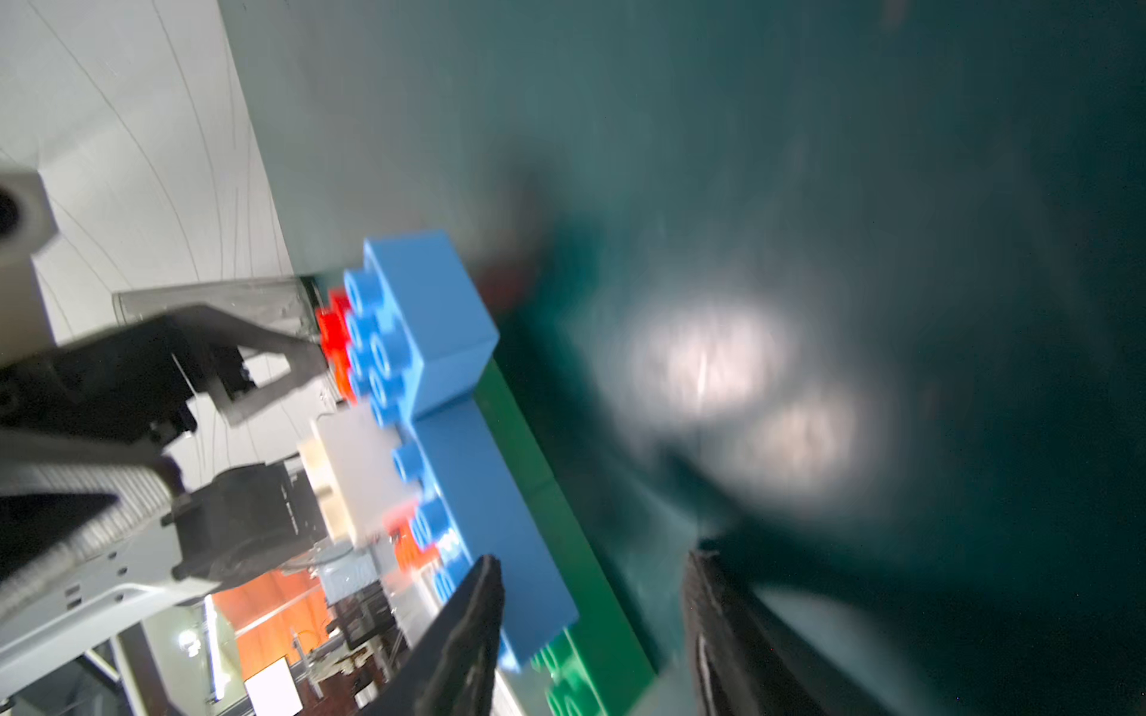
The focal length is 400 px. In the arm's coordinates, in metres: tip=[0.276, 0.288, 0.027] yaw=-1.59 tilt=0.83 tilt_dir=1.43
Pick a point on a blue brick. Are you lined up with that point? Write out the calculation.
Blue brick: at (424, 334)
Spot straight below the gripper: (641, 532)
Offset right in the image ≈ -0.032 m
Offset up in the image ≈ 0.054 m
Image right, in the arm's axes = (cos(yaw), sin(yaw)) = (cos(-1.59), sin(-1.59)) = (-0.019, -1.000)
Image up, in the arm's axes = (-sin(yaw), cos(yaw)) = (1.000, -0.019)
Move = offset right · image right + offset up · image up = -0.032 · (-0.019, -1.000) + 0.054 · (1.000, -0.019) = (0.055, 0.031) m
Target = tip + move = (0.276, 0.288) + (0.055, 0.031) = (0.331, 0.319) m
Length of the move = √(0.055² + 0.031²) = 0.063 m
Lined up (within 0.02 m)? 0.063 ≥ 0.02, so no
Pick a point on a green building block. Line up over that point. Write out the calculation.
Green building block: at (594, 660)
Spot straight below the gripper: (641, 532)
Offset right in the image ≈ -0.002 m
Offset up in the image ≈ -0.035 m
Image right, in the arm's axes = (cos(yaw), sin(yaw)) = (cos(-1.59), sin(-1.59)) = (-0.019, -1.000)
Image up, in the arm's axes = (-sin(yaw), cos(yaw)) = (1.000, -0.019)
Move = offset right · image right + offset up · image up = -0.002 · (-0.019, -1.000) + (-0.035) · (1.000, -0.019) = (-0.035, 0.003) m
Target = tip + move = (0.276, 0.288) + (-0.035, 0.003) = (0.241, 0.291) m
Length of the move = √((-0.035)² + 0.003²) = 0.035 m
Lined up already (within 0.02 m)? 0.035 ≥ 0.02, so no
